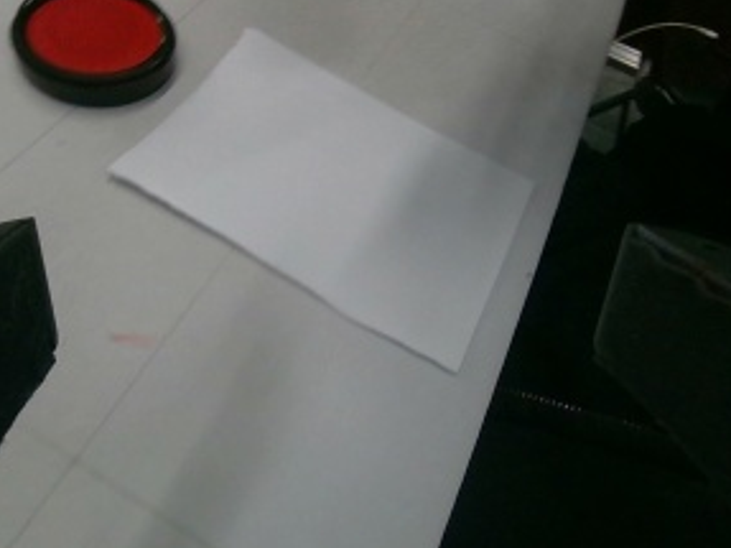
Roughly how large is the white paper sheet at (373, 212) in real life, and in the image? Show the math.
Physical size ~ 14.9 cm
Edge pixels: (182, 108), (492, 278)
Size in the image = sqrt((492 - 182)**2 + (278 - 108)**2) = 354 px
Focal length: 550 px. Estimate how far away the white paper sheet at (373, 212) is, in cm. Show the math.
Depth = focal length * physical size / size in the image = 550 * 14.9 / 354 = 23.1 cm
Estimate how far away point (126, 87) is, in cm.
22.8
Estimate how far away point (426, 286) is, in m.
0.21
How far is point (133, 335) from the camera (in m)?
0.19
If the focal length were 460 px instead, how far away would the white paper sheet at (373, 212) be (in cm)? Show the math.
Depth = focal length * physical size / size in the image = 460 * 14.9 / 354 = 19.4 cm
